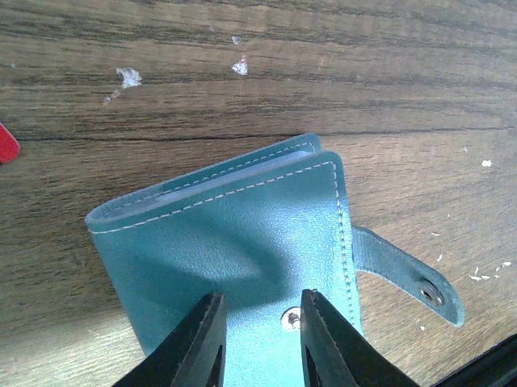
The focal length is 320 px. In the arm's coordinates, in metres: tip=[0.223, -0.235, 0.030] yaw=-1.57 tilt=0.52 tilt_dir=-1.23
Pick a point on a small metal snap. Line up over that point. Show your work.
Small metal snap: at (289, 320)
Going straight down, the gripper lands at: (261, 308)
Offset right in the image ≈ 0.010 m
Offset up in the image ≈ -0.007 m
Image right, in the arm's axes = (cos(yaw), sin(yaw)) = (cos(-1.57), sin(-1.57)) = (0.001, -1.000)
Image up, in the arm's axes = (-sin(yaw), cos(yaw)) = (1.000, 0.001)
Move = offset right × image right + offset up × image up = 0.010 × (0.001, -1.000) + (-0.007) × (1.000, 0.001) = (-0.007, -0.010) m
Target = tip + move = (0.223, -0.235) + (-0.007, -0.010) = (0.216, -0.245) m
Length of the move = √((-0.007)² + (-0.010)²) = 0.012 m
Lined up before the move (within 0.02 m)? 0.012 < 0.02, so yes
